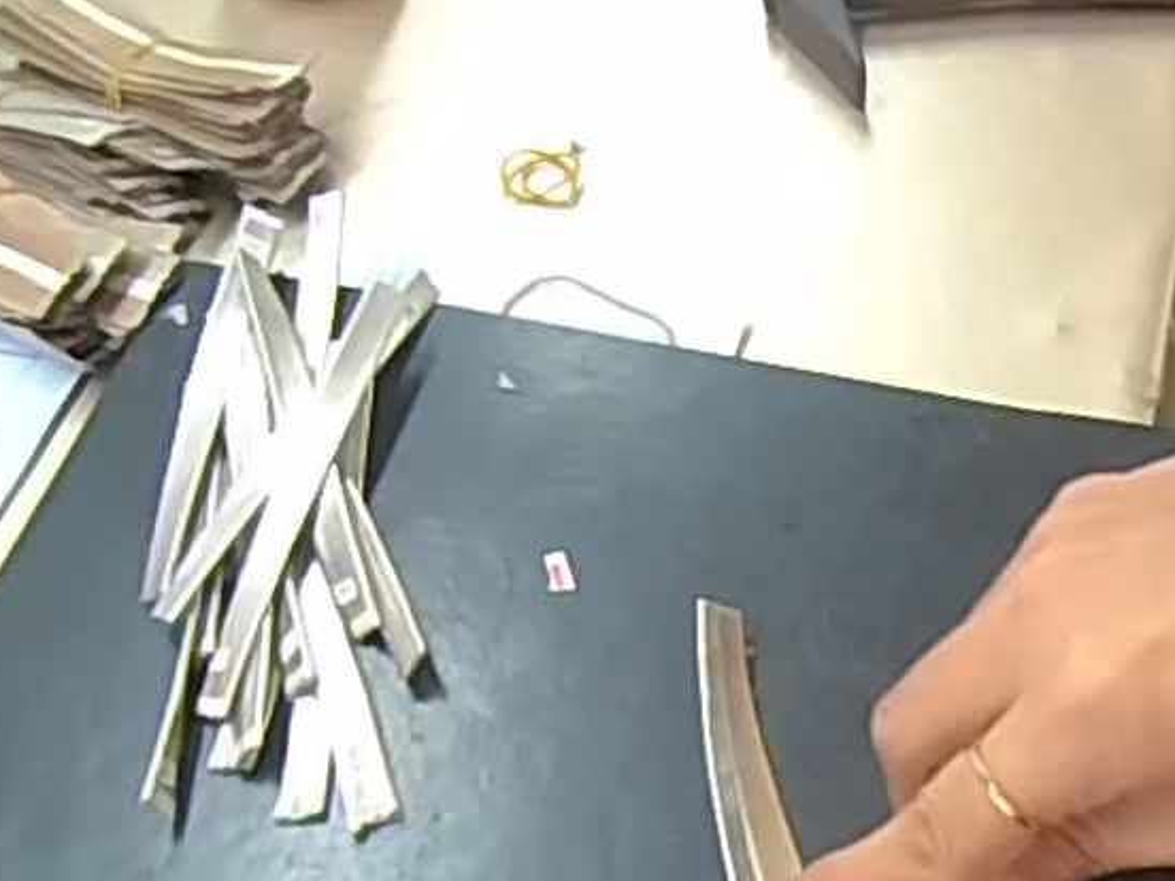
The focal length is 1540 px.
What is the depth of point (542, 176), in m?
0.503
